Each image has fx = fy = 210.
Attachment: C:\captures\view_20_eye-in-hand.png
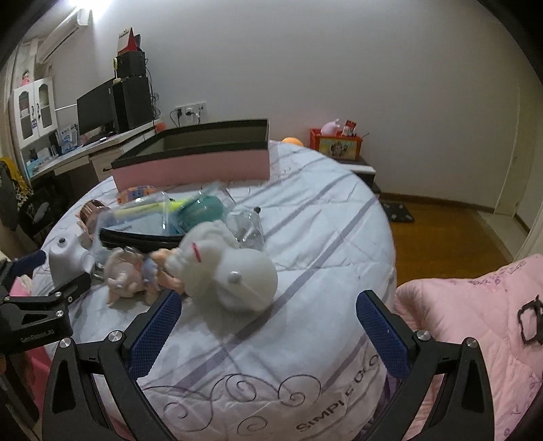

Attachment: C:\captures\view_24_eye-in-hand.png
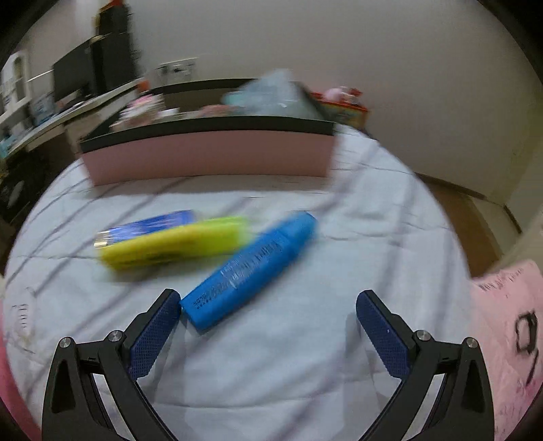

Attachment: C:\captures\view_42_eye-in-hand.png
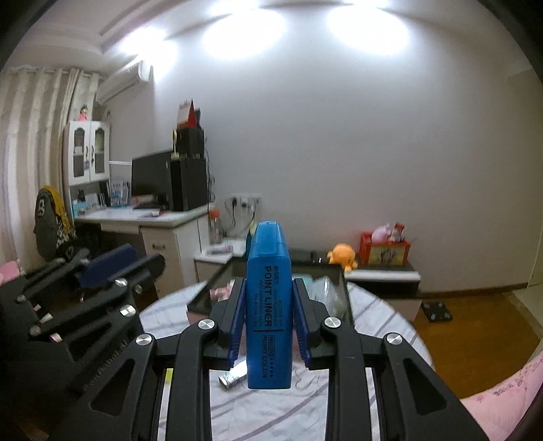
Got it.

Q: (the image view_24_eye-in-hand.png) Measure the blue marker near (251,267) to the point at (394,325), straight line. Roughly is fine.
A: approx. 8 centimetres
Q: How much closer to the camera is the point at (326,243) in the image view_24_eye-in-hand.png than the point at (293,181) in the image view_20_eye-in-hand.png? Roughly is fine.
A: 14 centimetres
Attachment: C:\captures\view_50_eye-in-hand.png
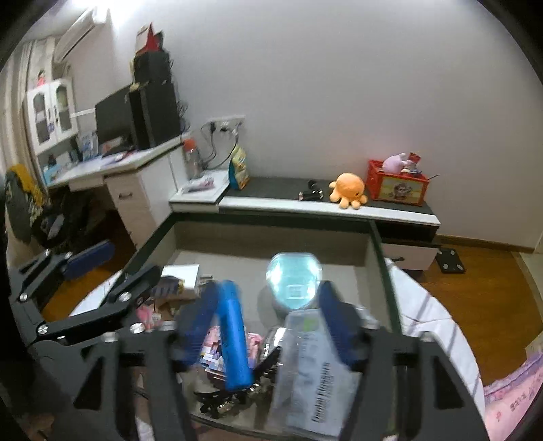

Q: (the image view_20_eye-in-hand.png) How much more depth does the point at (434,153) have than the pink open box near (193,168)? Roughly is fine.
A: approx. 101 centimetres
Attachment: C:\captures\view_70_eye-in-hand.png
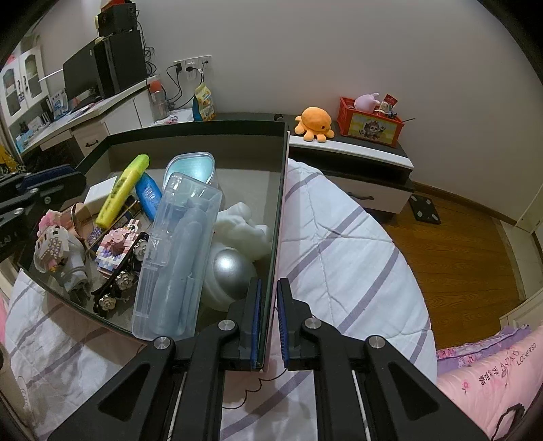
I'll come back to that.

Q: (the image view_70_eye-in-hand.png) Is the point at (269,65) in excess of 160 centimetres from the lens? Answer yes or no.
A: no
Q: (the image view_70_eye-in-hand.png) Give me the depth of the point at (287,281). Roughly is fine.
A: approx. 11 centimetres
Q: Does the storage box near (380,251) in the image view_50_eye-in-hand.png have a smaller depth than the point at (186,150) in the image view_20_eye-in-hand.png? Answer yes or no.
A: yes
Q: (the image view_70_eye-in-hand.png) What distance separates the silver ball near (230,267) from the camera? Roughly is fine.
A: approx. 12 centimetres
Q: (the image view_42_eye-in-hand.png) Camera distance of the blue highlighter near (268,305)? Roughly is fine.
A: approx. 10 centimetres
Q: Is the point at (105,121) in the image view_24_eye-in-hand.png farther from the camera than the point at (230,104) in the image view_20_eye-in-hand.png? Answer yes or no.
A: no
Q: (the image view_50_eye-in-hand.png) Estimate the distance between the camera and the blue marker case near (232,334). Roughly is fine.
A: approx. 14 centimetres
